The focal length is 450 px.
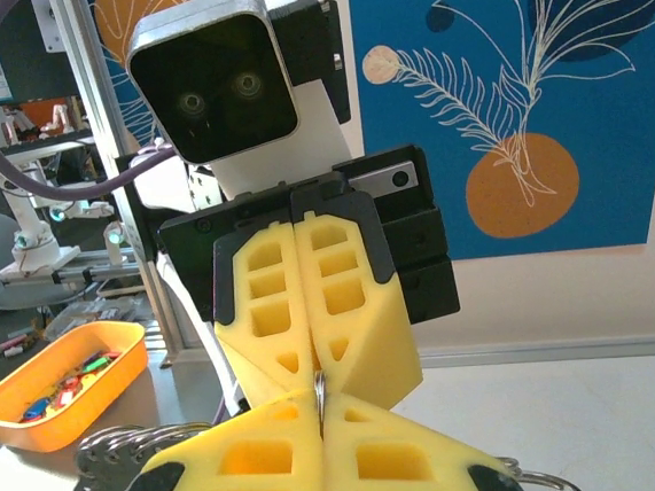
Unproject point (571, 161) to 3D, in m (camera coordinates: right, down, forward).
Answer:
(0.350, -0.121, 0.651)

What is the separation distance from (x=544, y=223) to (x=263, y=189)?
2.082 ft

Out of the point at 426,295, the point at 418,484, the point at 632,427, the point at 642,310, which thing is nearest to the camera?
the point at 418,484

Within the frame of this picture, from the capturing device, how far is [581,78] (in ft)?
1.994

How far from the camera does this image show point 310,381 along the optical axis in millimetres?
99

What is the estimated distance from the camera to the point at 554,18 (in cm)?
58.2

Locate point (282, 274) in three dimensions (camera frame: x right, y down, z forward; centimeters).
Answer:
(-1.2, 0.8, 12.5)

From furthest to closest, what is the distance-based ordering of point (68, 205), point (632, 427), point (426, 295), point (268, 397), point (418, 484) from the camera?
1. point (68, 205)
2. point (632, 427)
3. point (426, 295)
4. point (268, 397)
5. point (418, 484)

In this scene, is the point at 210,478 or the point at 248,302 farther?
the point at 248,302

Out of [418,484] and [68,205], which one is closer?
[418,484]

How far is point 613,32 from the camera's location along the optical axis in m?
0.584

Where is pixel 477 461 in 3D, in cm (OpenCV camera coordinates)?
(2.2, 3.1, 6.5)

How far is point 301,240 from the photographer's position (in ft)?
0.440

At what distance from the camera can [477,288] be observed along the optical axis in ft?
2.451

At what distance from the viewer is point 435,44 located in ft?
1.980

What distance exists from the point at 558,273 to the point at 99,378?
72.6 cm

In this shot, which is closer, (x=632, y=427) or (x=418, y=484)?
(x=418, y=484)

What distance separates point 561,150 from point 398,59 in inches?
10.50

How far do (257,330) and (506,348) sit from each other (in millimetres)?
720

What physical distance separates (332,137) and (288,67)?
0.033 meters

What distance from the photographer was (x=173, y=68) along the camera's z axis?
128 mm

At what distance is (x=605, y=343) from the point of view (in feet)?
2.395

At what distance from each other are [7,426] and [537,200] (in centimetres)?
81.2
